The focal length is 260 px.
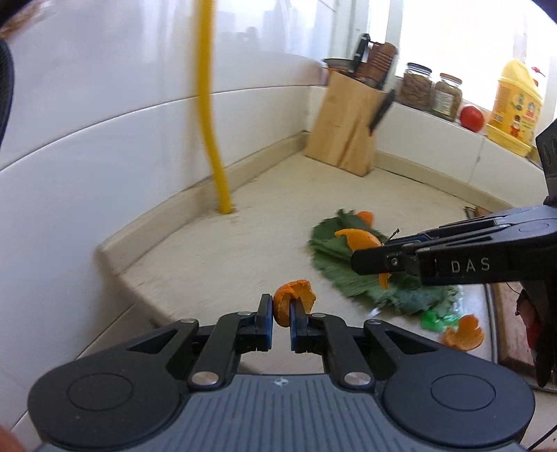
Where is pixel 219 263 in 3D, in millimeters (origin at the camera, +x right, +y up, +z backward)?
(-70, -24, -300)

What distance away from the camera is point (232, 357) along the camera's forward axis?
0.072 metres

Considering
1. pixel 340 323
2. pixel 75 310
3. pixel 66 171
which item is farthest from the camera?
pixel 75 310

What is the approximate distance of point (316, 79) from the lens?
0.593m

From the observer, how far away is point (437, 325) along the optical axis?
0.788 ft

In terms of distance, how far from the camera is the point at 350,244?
0.657ft

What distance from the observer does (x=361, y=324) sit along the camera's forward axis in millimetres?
246

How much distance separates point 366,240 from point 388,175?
45.7 cm

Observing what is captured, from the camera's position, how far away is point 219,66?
0.980ft

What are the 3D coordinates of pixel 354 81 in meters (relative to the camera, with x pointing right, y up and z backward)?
(0.152, 0.327, -0.434)

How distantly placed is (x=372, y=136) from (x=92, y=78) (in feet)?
1.720

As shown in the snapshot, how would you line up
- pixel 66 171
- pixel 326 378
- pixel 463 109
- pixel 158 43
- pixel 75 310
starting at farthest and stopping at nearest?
pixel 463 109 > pixel 75 310 > pixel 158 43 > pixel 66 171 > pixel 326 378

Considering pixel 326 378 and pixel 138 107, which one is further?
pixel 138 107

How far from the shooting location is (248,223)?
0.366m

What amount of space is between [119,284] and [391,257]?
0.297 meters

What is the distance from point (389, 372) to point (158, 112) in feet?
1.052

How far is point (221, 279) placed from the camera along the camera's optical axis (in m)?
0.281

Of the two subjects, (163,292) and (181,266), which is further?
(181,266)

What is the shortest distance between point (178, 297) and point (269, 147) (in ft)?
1.215

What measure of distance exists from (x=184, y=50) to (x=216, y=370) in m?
0.335

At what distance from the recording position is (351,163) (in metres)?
0.538

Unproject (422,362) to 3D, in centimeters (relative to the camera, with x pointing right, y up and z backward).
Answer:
(4.2, -3.5, -6.2)

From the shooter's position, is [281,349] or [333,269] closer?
[281,349]
